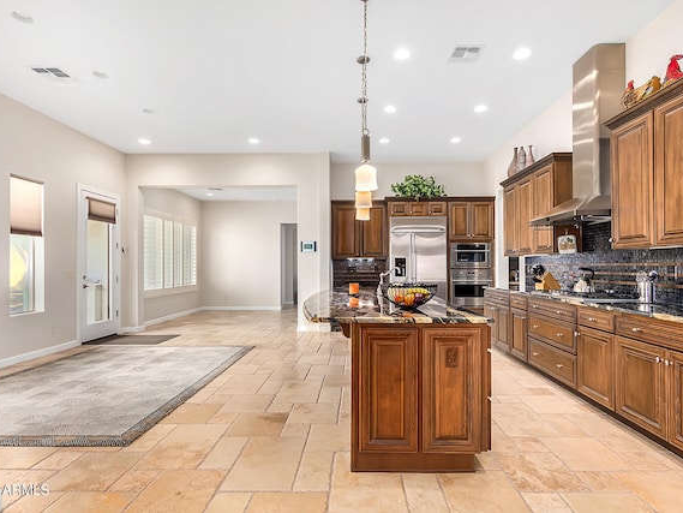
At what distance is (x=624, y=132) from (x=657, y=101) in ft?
1.31

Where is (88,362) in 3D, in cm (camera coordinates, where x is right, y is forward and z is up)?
(-301, 507, -126)

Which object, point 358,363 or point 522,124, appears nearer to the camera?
point 358,363

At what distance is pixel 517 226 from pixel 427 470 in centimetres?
394

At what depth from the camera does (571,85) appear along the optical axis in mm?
4396

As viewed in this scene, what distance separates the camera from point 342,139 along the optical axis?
21.1 feet

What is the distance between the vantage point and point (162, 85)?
4541 millimetres

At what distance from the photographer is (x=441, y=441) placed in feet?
7.62

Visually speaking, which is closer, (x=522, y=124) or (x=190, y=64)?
(x=190, y=64)

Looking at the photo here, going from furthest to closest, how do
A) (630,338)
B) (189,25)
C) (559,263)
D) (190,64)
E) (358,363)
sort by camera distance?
(559,263) → (190,64) → (189,25) → (630,338) → (358,363)

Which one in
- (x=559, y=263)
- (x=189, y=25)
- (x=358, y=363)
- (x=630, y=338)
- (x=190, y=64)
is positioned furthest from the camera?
(x=559, y=263)

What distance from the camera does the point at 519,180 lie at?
5379 millimetres

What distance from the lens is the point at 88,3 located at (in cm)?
312

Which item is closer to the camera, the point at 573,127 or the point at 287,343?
the point at 573,127

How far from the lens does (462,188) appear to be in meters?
7.74

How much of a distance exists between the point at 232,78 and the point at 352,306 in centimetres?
289

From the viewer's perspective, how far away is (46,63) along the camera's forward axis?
13.3ft

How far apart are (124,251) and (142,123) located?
249 cm

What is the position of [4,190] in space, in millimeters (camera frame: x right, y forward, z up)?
(-3748, 4748, 734)

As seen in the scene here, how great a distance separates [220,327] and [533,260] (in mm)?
5489

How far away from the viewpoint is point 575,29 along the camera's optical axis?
11.1 ft

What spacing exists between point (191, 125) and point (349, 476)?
5.06 meters

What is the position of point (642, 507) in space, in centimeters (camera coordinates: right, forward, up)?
(145, 200, -121)
